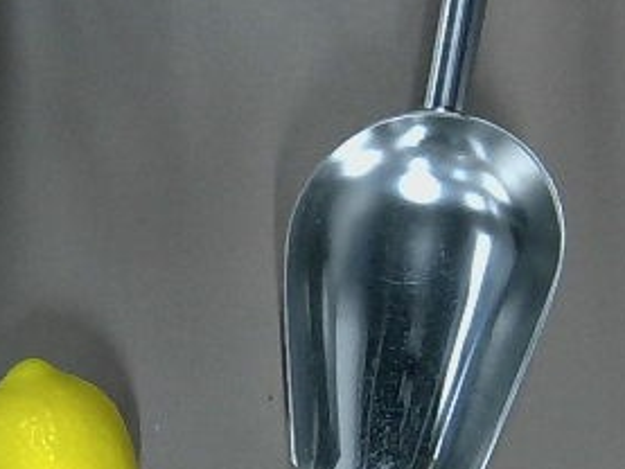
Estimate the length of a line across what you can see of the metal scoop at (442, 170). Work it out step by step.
Physical size ≈ 7.7 cm
Edge pixels: (354, 136), (560, 216)
Apparent size = √((560 − 354)² + (216 − 136)²) = 221 px
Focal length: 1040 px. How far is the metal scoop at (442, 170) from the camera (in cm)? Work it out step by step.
Distance = focal length × physical size / apparent size = 1040 × 7.7 / 221 = 36.2 cm
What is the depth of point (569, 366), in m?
0.406
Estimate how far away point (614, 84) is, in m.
0.402
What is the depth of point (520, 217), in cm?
36.4
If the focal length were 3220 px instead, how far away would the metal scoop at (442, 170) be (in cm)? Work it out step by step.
Distance = focal length × physical size / apparent size = 3220 × 7.7 / 221 = 112.2 cm
